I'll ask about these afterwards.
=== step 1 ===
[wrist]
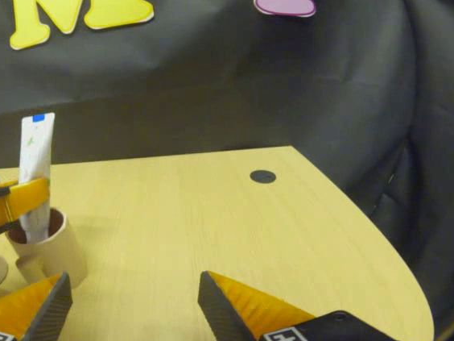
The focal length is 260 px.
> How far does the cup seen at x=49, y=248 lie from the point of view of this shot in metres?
The cup seen at x=49, y=248 sits about 0.208m away.
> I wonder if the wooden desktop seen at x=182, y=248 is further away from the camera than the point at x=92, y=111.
no
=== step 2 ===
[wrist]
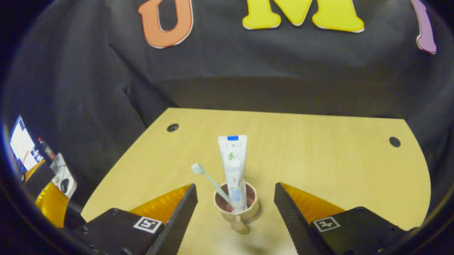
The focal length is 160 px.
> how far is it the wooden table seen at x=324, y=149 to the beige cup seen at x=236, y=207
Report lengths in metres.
Somewhere around 0.309m.
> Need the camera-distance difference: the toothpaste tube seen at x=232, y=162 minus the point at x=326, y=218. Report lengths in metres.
0.168m farther.
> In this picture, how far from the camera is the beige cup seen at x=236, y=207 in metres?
I'd say 0.250m.
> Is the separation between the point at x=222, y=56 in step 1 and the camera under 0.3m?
no
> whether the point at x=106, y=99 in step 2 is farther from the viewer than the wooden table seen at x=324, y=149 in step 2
yes
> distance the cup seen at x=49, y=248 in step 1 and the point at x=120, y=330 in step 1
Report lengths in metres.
Estimated: 0.125m.
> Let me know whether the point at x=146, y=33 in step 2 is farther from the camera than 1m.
no
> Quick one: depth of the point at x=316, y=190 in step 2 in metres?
I'd estimate 0.299m.
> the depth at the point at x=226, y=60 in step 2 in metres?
The depth is 0.476m.
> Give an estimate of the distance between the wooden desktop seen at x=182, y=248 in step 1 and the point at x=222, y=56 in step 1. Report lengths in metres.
About 0.432m, straight-line.
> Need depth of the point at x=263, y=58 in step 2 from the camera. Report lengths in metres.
Around 0.423m.
